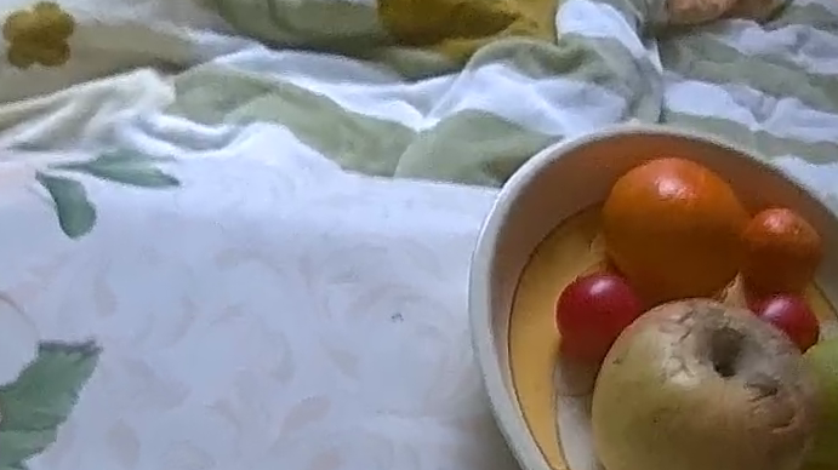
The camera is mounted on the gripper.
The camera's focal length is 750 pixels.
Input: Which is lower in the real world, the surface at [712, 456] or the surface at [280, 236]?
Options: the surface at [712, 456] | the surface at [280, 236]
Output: the surface at [280, 236]
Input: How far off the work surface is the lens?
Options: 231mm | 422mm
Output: 231mm
